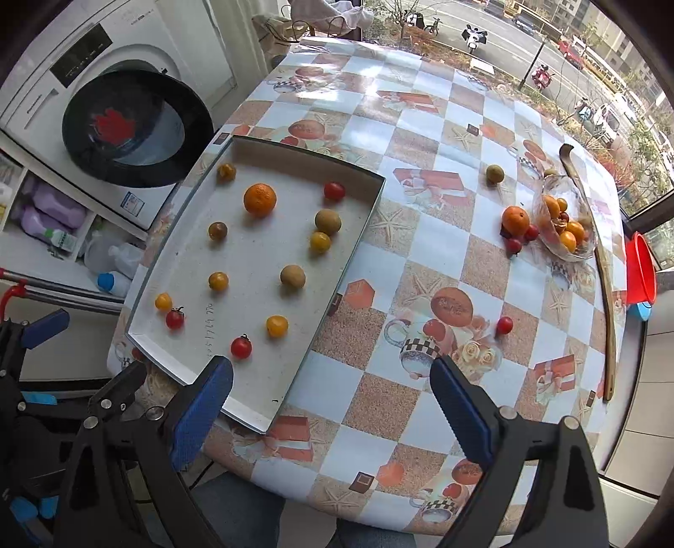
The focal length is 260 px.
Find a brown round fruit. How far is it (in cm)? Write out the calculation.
Pixel: (328, 221)
Edges: (315, 215), (340, 227)
Size in the image = √((340 - 315)² + (227 - 215)²) = 28 px
Actual size ≈ 2.9 cm
Depth = focal length · actual size / size in the image = 260 · 2.9 / 28 = 26.9 cm
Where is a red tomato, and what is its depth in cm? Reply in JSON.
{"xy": [333, 191], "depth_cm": 27.4}
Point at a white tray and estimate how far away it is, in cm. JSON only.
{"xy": [253, 252], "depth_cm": 27.9}
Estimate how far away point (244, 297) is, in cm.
26.9
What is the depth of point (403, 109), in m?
0.318
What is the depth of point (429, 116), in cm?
31.4
